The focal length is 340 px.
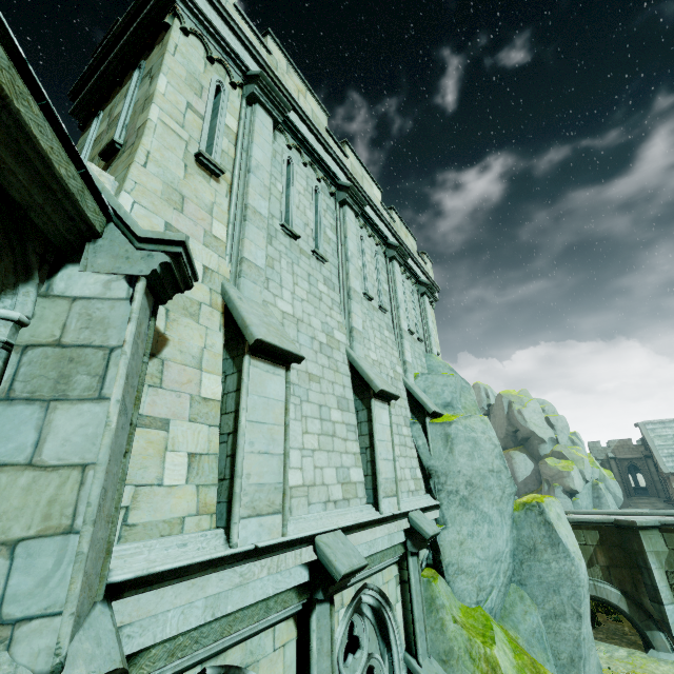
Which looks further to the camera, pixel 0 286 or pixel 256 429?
pixel 256 429

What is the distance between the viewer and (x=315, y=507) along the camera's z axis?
5.12 meters

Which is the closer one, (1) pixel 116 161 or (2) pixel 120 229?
(2) pixel 120 229

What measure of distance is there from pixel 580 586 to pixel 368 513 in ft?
21.4

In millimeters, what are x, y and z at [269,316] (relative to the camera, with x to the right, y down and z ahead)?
(-1054, -319, 5230)

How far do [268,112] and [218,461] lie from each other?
692cm

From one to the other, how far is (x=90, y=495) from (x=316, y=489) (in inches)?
139

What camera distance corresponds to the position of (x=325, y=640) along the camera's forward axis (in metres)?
4.38

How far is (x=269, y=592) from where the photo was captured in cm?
387

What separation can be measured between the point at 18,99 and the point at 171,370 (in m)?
2.60

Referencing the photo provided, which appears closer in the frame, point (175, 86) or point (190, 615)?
point (190, 615)

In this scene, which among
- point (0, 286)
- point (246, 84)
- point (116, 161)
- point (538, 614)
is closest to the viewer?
point (0, 286)

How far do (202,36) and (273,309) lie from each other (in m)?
5.22

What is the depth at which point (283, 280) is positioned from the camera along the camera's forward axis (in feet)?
21.1

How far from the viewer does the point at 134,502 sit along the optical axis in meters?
3.13

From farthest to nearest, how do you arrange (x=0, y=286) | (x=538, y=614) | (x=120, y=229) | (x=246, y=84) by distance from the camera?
(x=538, y=614), (x=246, y=84), (x=120, y=229), (x=0, y=286)

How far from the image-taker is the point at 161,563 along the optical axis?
290cm

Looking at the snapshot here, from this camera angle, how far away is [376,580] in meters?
6.12

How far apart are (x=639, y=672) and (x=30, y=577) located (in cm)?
2002

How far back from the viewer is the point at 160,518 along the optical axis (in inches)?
129

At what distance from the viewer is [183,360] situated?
4055 mm

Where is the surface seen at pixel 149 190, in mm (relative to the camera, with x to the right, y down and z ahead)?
(-2480, -1938, 4445)

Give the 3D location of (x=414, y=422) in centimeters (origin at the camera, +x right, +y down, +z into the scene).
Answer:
(217, 241, 945)
